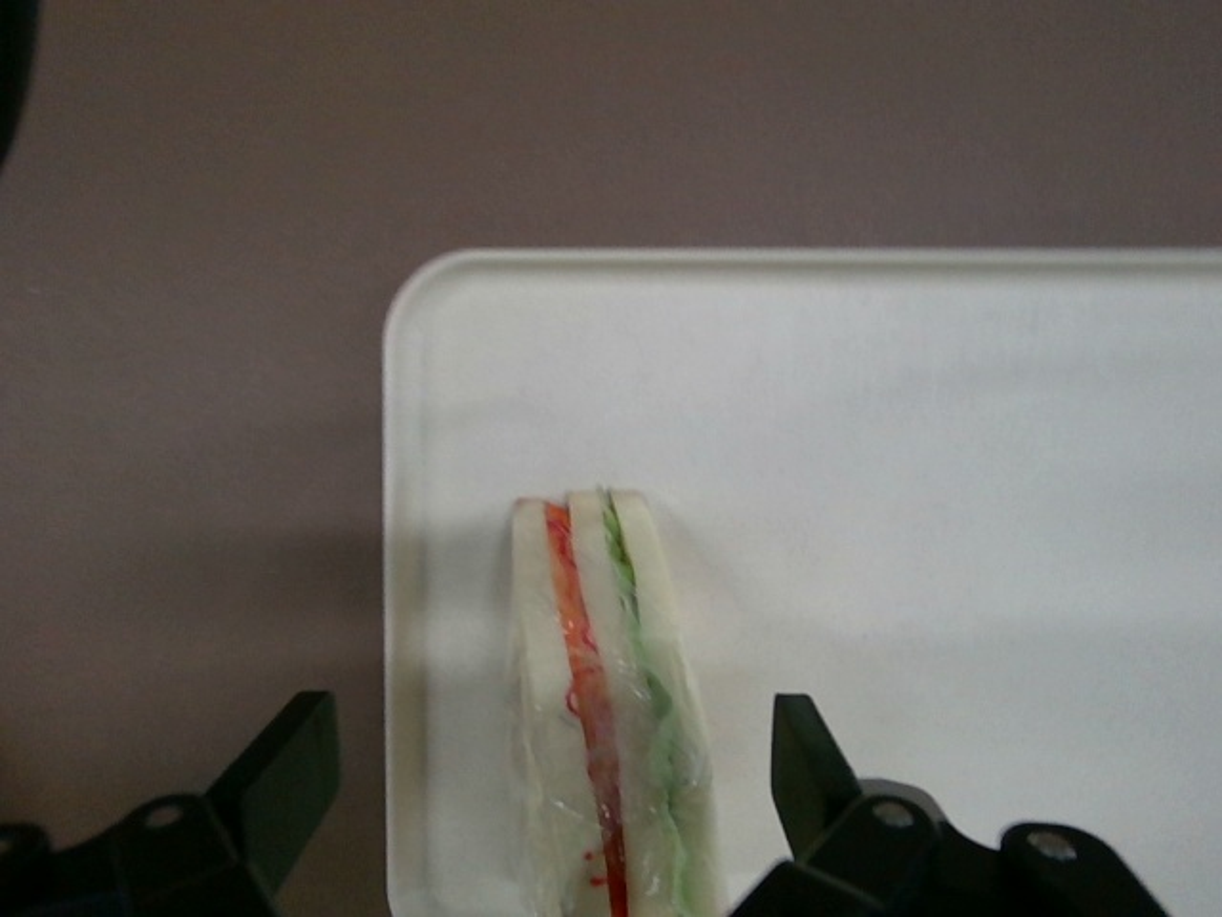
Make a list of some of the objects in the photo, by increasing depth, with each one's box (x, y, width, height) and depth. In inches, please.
1. wrapped sandwich: [512, 491, 210, 426], 7.4 in
2. white plastic tray: [386, 252, 836, 665], 10.3 in

